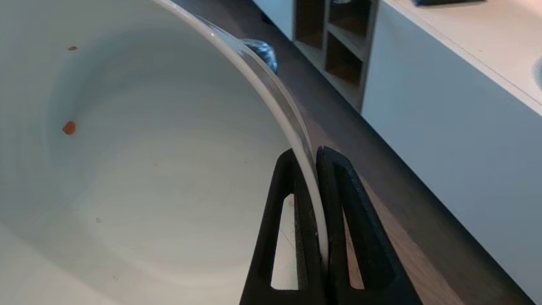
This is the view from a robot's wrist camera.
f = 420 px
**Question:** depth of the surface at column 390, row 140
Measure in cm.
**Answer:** approx. 96.6cm

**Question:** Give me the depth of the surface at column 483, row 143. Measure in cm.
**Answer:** approx. 69.2cm

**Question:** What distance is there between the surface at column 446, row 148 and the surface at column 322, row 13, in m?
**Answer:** approx. 0.593m

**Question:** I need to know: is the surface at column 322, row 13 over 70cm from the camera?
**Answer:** yes

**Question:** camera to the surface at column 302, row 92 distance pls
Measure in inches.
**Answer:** approx. 50.0in

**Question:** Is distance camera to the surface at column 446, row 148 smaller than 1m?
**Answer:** yes

